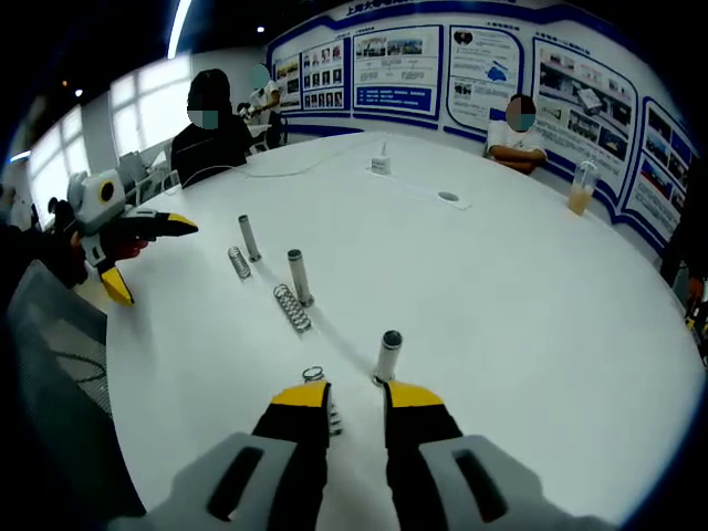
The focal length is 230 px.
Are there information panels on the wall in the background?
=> Yes, several panels with pictures and text line the curved wall.
Depth of the spring at <313, 374> from the viewer?
=> About 16.1 centimeters
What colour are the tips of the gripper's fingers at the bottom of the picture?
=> Yellow
depth of the surface at <422, 101>
=> About 175.4 centimeters
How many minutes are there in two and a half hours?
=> There are 150 minutes in two and a half hours.
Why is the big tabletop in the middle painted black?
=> The tabletop isn't black; it is white.
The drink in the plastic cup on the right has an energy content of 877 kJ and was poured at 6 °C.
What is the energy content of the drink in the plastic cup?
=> 877 kJ
